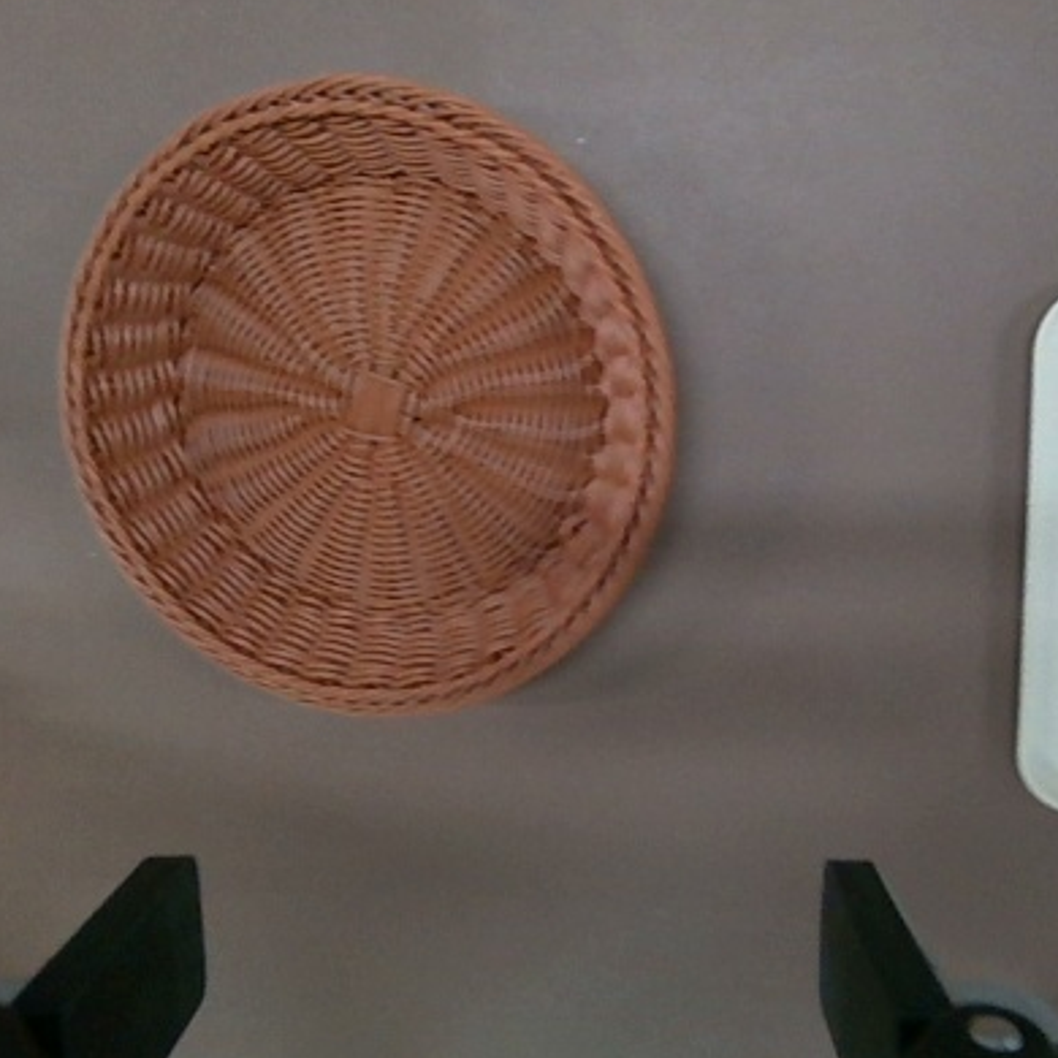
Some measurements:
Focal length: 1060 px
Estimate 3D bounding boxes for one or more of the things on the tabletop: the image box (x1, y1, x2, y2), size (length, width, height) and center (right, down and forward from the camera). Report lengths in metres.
1. brown wicker basket: [62, 76, 675, 713]; [0.281, 0.279, 0.060]; [-0.072, -0.057, 0.512] m

